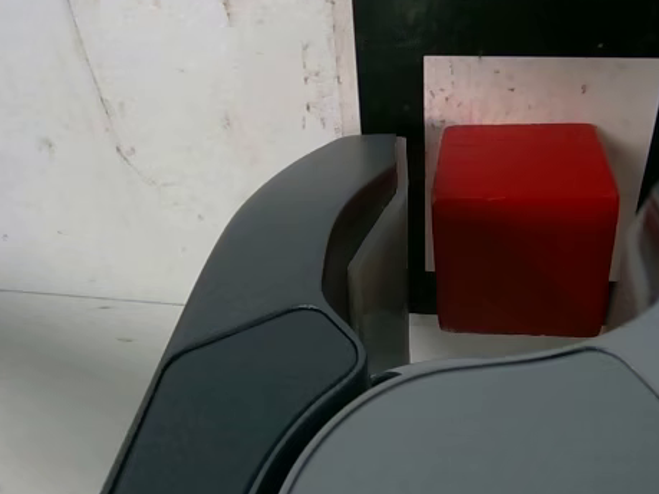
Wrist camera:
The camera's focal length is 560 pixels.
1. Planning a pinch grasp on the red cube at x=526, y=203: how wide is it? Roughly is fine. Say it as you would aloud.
Four centimetres.
